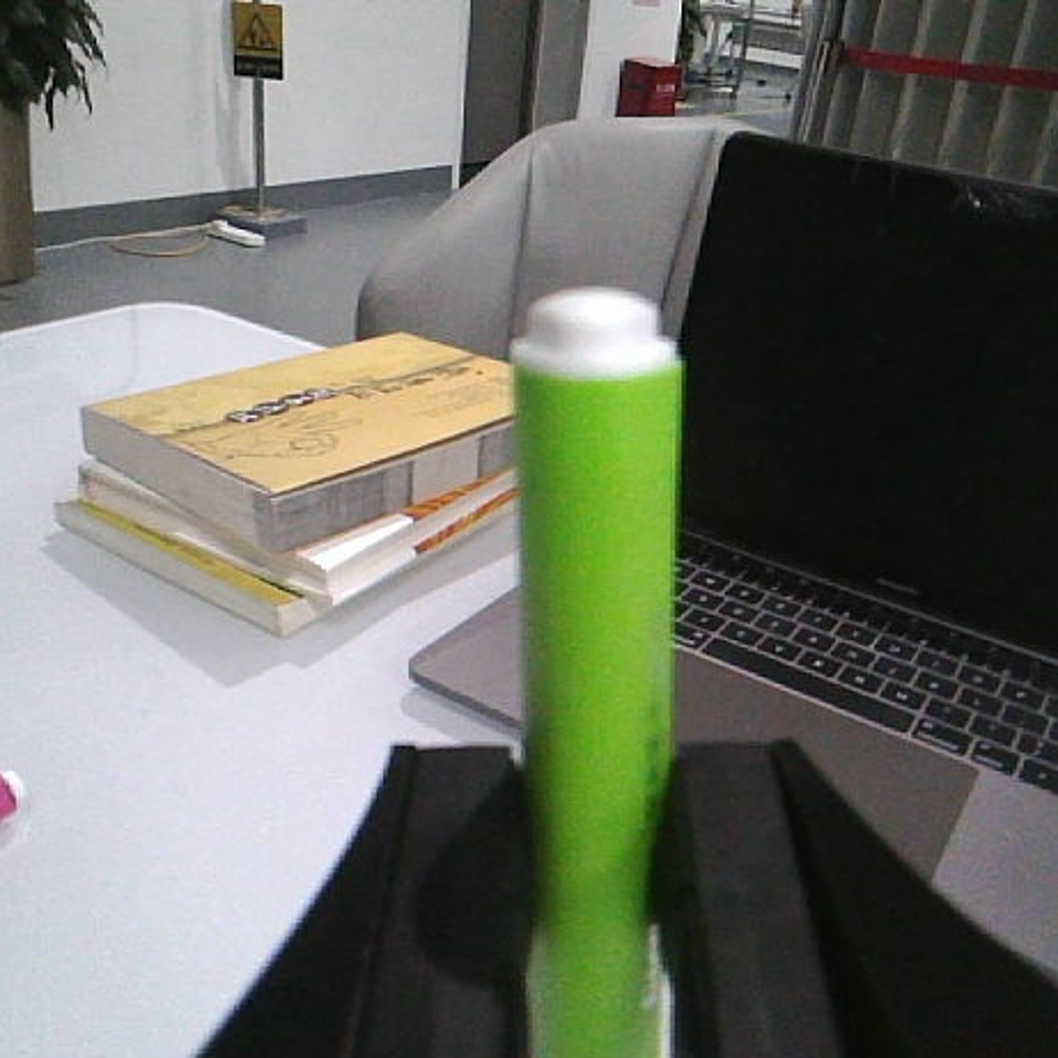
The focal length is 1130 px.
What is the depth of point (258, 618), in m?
0.500
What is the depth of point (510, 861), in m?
0.095
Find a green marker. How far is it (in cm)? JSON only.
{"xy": [595, 366], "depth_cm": 8.8}
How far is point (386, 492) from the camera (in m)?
0.520
